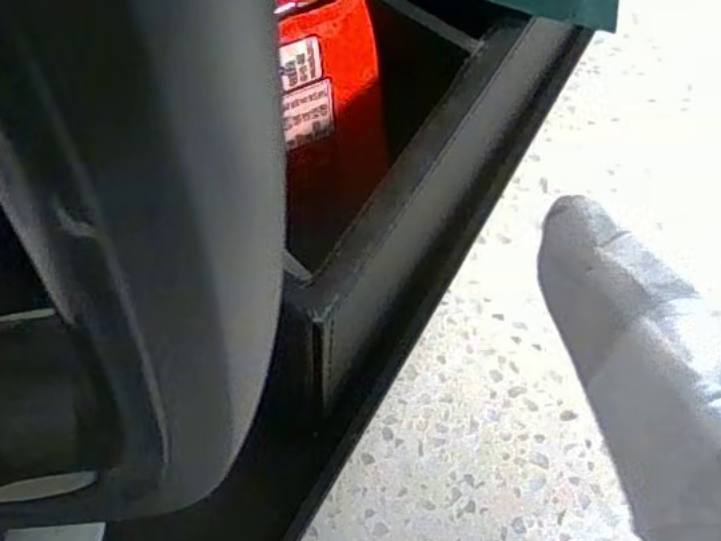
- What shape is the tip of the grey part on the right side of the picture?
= The tip is rounded, like the end of a finger.
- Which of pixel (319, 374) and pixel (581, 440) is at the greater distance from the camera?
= pixel (581, 440)
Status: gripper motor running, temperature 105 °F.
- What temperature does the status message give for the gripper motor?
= The gripper motor temperature is given as 105 °F.
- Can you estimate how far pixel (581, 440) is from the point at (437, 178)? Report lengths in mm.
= 78
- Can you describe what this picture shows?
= A close-up view shows a red item with white labels inside a dark container-like structure, with a large dark curved part on the left, a pale speckled surface and a grey finger-like part on the right.
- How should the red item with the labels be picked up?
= Grip it gently by its sides and lift it clear of the dark edges around it without squeezing hard.
